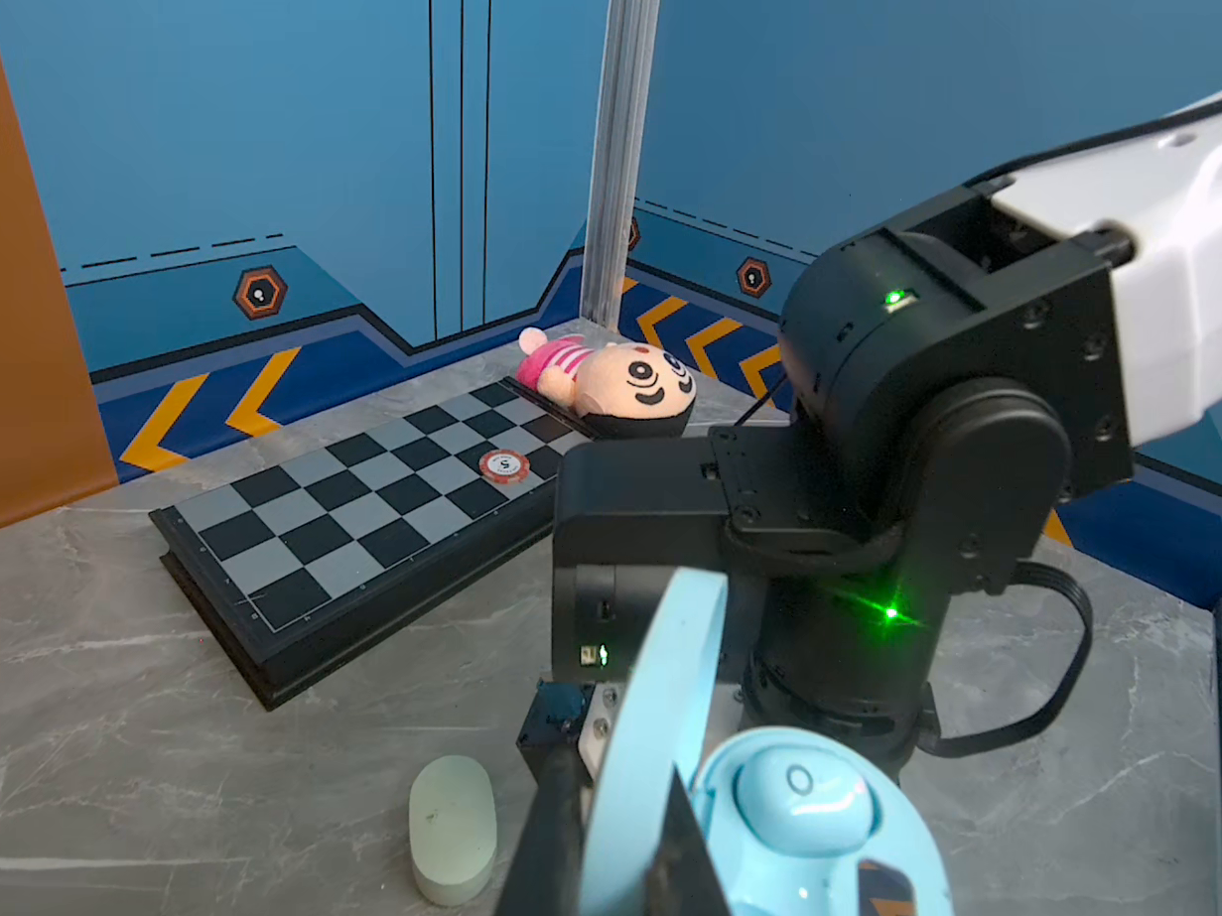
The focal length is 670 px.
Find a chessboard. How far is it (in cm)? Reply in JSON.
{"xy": [313, 557], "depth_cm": 43.1}
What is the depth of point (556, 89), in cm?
76.6
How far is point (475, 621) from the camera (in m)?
0.453
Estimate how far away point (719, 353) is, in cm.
86.5
